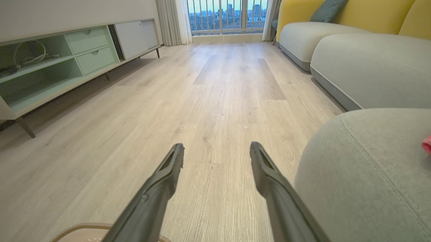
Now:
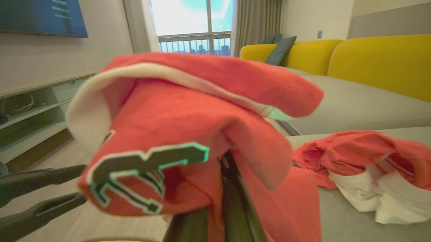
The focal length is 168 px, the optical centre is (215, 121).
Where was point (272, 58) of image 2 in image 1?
[321, 12]
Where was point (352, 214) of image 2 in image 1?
out of view
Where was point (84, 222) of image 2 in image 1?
[93, 189]
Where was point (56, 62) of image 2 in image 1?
[71, 10]
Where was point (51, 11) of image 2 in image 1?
out of view
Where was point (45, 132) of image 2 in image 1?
[61, 87]
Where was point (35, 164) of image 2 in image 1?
[53, 120]
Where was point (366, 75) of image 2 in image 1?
out of view
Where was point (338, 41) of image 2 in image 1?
out of view
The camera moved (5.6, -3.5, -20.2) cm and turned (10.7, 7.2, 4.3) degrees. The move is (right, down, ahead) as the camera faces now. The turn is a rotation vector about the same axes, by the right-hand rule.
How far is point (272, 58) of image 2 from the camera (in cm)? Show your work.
In image 1: (321, 12)
Lens distortion: small
Without the rotation = (321, 12) rotated by (-10.7, -7.2, -4.3) degrees = (279, 52)
Shift in x = 279 - 272 = 7 px, too small to triangulate
Depth ≈ 265.0 cm
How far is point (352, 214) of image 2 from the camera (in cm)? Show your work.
In image 1: out of view, so can't triangulate
Depth ≈ 28.4 cm
